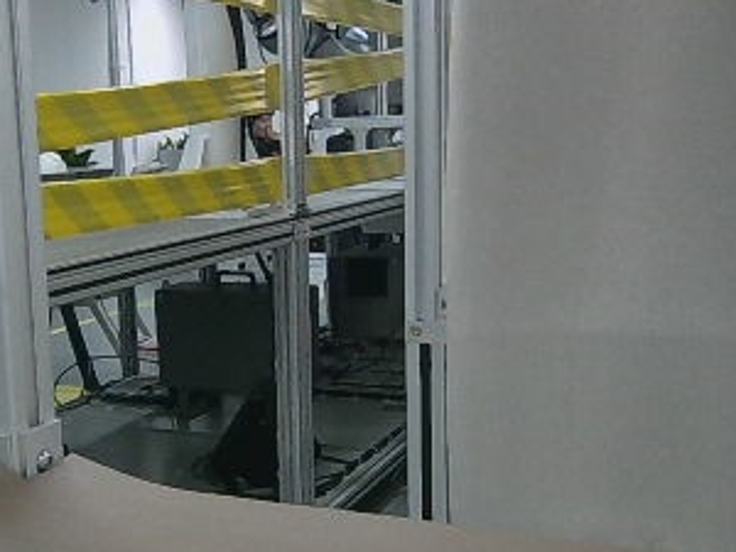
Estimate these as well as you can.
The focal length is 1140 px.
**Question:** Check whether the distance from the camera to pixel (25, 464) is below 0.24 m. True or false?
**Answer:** false

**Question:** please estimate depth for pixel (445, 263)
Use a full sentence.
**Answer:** Relative to the camera, pixel (445, 263) sits at a depth of 1.04 m.

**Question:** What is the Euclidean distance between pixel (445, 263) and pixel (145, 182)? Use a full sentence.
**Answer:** Pixel (445, 263) and pixel (145, 182) are 0.95 m apart.

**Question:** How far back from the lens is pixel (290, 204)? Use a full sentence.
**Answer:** Pixel (290, 204) appears at a camera distance of 2.40 m.

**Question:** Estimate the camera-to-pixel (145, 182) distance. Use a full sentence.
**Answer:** Pixel (145, 182) is at a depth of 1.87 m.

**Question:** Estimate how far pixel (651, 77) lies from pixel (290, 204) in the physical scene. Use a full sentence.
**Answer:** Pixel (651, 77) lies at a distance from pixel (290, 204) of about 1.47 m.

